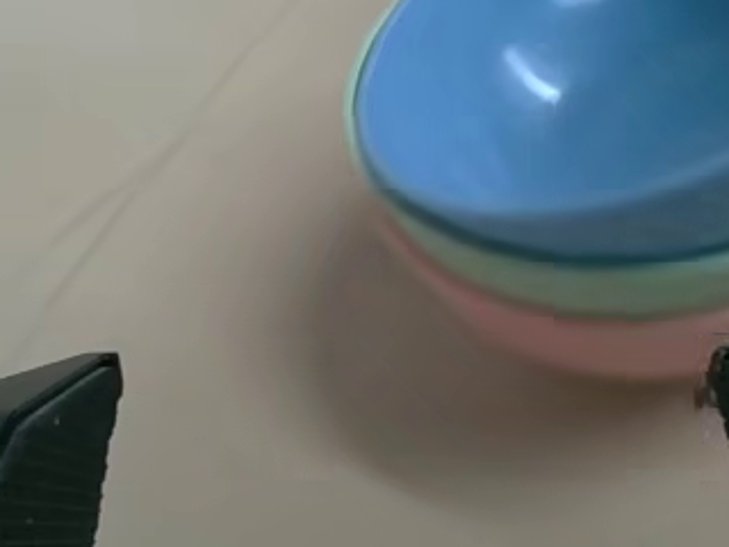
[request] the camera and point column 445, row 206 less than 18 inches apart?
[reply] Yes.
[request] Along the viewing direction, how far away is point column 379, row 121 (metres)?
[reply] Approx. 0.218 metres.
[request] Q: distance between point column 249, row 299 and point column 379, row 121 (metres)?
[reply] Approx. 0.081 metres.
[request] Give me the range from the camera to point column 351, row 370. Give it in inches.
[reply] Approx. 9.6 inches.
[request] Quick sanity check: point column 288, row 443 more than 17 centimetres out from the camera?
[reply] Yes.
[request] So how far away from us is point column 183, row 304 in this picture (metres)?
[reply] Approx. 0.281 metres.
